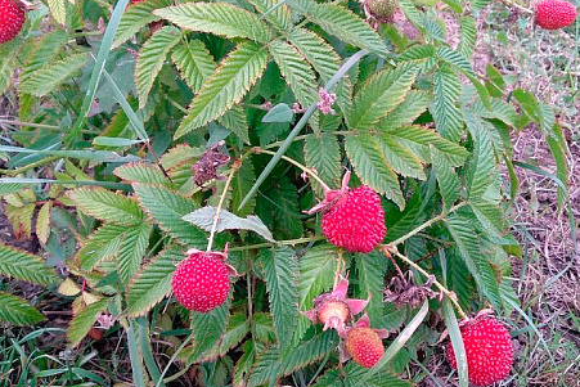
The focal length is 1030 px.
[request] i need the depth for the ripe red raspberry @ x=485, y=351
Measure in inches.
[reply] 16.9 inches
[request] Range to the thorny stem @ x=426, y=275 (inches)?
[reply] 17.9 inches
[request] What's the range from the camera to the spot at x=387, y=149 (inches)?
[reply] 18.0 inches
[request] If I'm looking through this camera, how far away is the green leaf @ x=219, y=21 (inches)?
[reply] 17.4 inches
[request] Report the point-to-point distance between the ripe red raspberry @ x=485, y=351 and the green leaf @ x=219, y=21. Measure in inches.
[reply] 7.0 inches
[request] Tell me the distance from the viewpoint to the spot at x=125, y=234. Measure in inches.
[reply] 18.4 inches
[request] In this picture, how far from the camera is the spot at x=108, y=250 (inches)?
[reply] 18.4 inches
